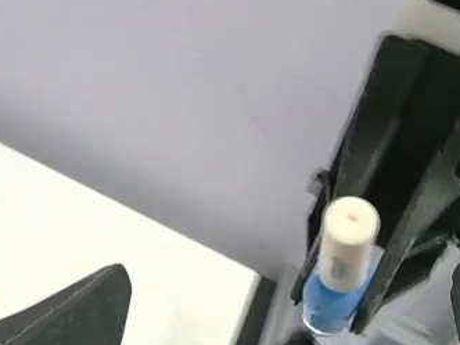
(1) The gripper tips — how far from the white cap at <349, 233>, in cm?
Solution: 2.7 centimetres
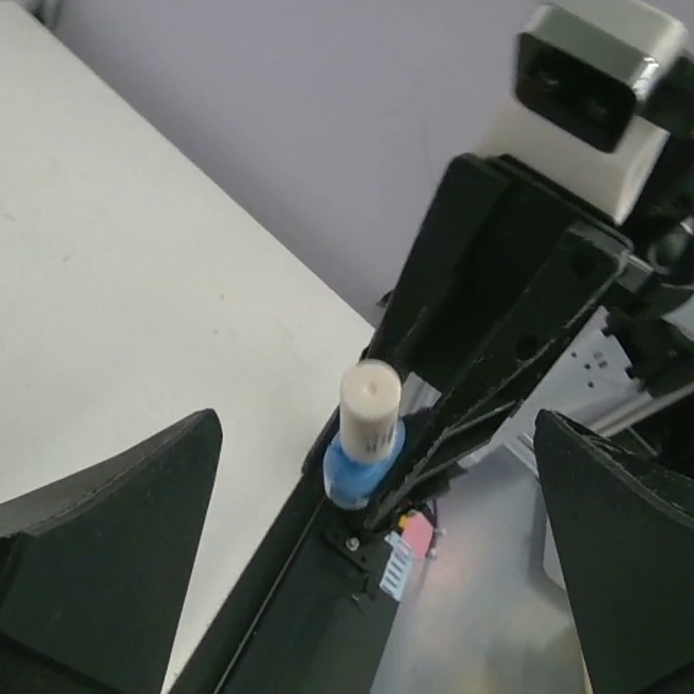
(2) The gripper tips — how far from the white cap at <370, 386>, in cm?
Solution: 1.3 centimetres
